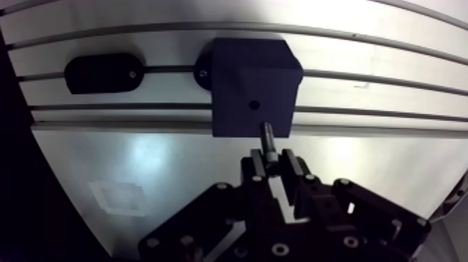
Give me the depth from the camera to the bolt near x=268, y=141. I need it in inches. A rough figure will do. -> approximately 7in
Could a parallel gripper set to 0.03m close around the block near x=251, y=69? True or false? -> false
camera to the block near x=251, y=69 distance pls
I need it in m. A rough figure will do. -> approximately 0.21m
